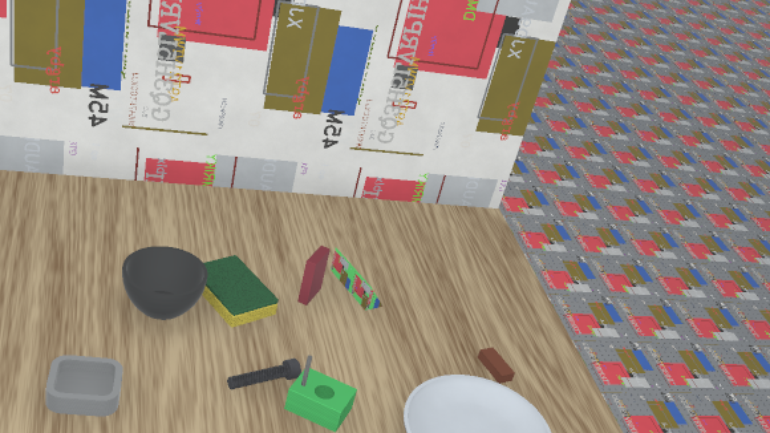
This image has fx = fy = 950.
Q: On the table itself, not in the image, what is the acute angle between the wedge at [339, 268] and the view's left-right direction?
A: 57 degrees.
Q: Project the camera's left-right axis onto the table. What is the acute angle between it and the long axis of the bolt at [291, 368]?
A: 32 degrees.
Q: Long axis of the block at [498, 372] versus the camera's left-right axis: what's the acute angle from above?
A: 61 degrees.
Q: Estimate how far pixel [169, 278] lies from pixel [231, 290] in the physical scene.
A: 8.4 cm.
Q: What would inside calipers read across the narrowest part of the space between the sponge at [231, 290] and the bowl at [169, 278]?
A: 1.0 cm.
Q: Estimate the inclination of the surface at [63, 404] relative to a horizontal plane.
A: 89 degrees.
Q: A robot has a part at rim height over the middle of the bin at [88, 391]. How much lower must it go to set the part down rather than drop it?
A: 1.7 cm.
